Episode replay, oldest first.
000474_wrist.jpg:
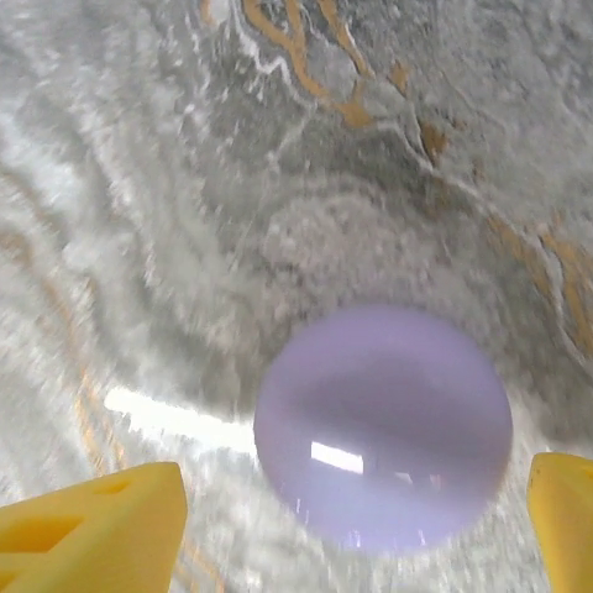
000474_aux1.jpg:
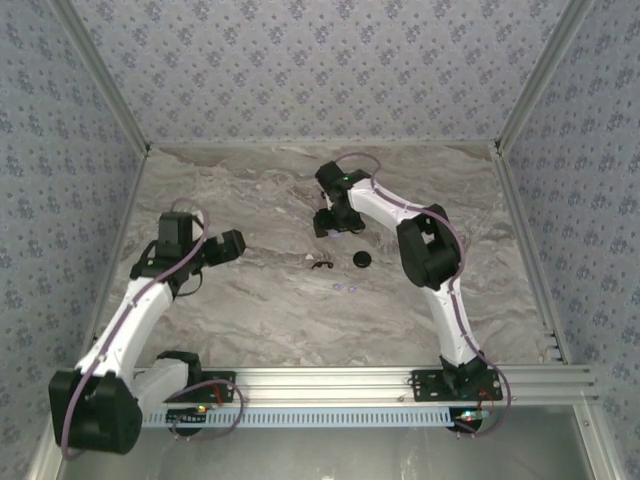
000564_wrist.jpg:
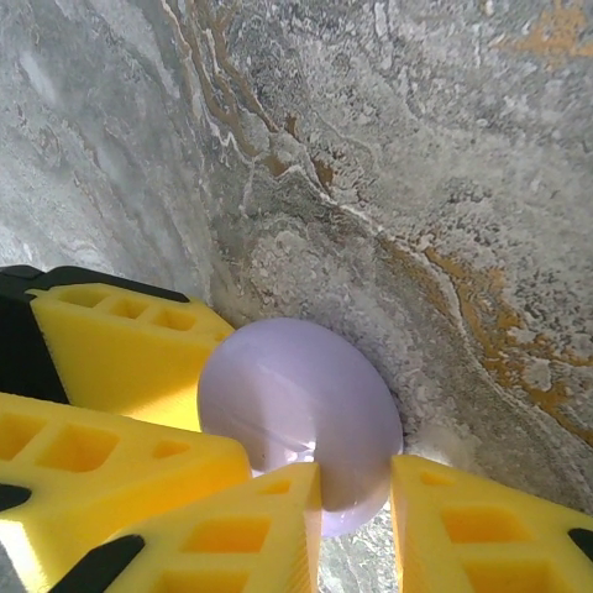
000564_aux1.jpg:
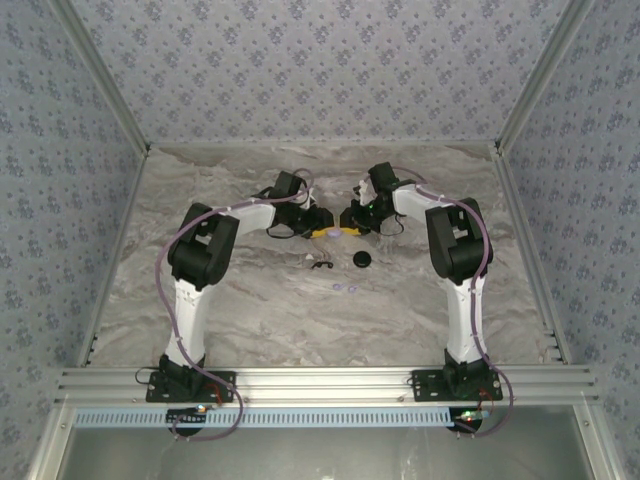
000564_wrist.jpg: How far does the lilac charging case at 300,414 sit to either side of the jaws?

1.1 cm to the left

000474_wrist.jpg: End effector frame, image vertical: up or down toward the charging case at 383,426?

Up

